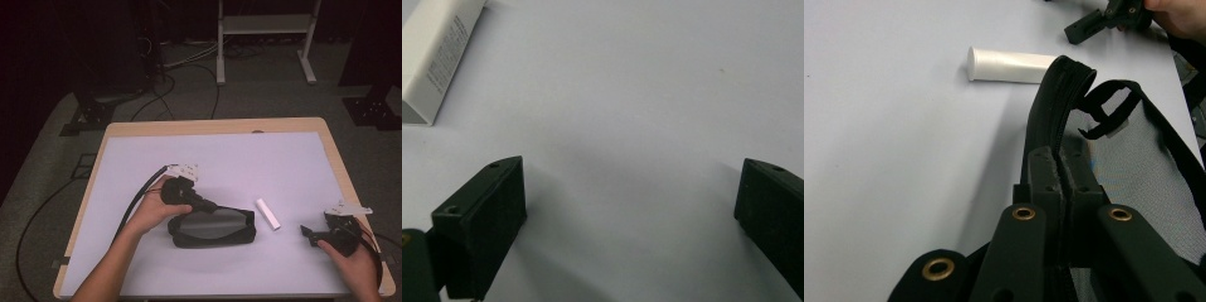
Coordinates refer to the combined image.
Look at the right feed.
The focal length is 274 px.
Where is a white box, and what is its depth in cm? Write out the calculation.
Pixel: (1011, 64)
Edge pixels: (1009, 82), (1012, 53)
Size in pixels = sqrt((1012 - 1009)^2 + (82 - 53)^2) = 29 px
Real size: about 2.5 cm
Distance = focal length * real size / size in pixels = 274 * 2.5 / 29 = 23.6 cm
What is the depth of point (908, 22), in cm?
24.9
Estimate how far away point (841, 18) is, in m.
0.23
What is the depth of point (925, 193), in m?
0.17
